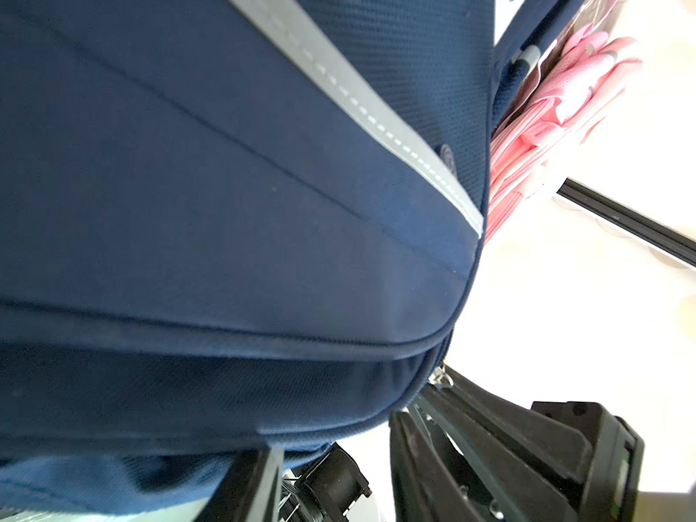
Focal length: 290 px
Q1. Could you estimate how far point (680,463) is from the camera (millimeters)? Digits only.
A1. 572

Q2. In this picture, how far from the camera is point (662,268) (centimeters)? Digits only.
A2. 67.3

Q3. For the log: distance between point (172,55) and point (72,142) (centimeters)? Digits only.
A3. 1.9

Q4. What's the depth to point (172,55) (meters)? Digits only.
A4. 0.043

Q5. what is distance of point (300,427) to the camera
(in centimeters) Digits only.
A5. 7.5

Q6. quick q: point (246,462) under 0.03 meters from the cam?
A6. No

